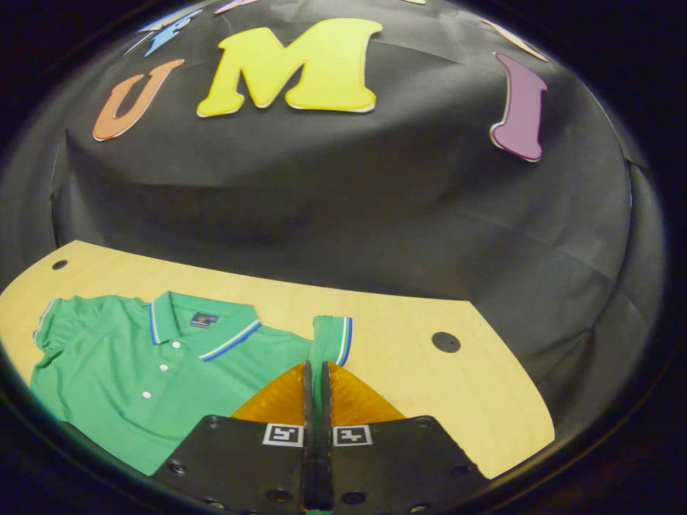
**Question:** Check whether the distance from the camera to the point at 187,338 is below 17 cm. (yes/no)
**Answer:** No.

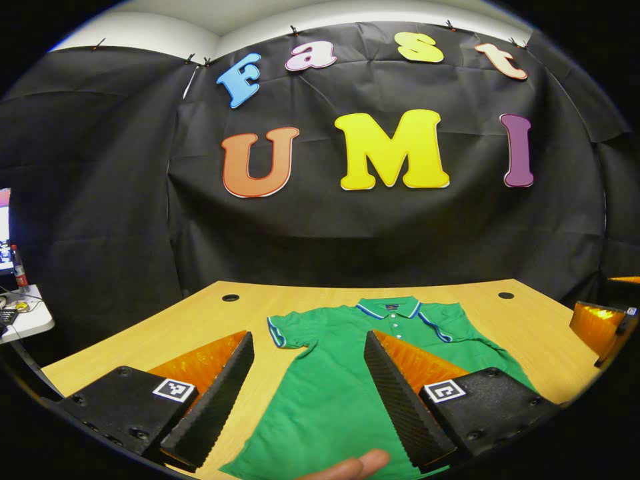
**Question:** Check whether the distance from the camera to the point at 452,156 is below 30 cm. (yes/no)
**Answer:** No.

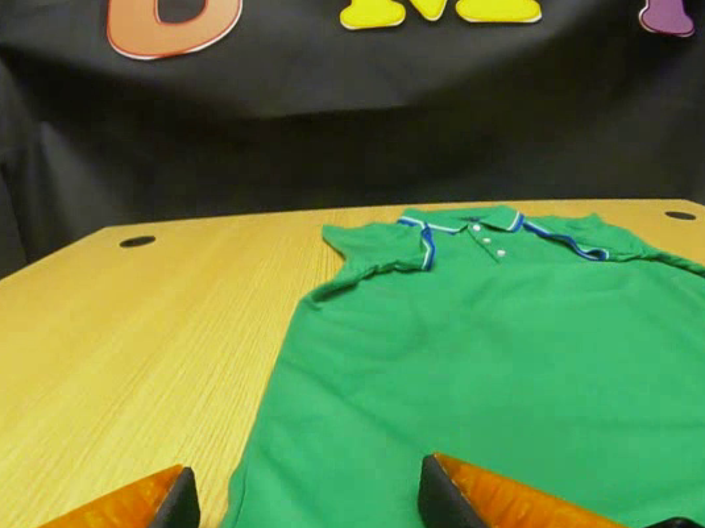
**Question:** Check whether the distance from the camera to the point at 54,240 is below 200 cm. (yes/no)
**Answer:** Yes.

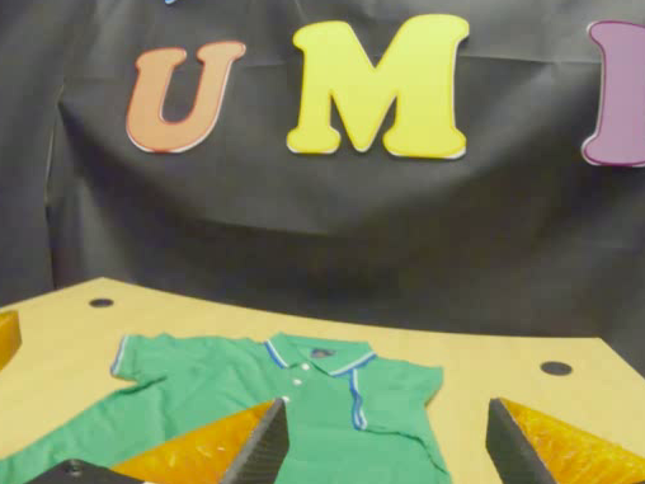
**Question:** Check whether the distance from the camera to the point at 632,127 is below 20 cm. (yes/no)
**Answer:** No.

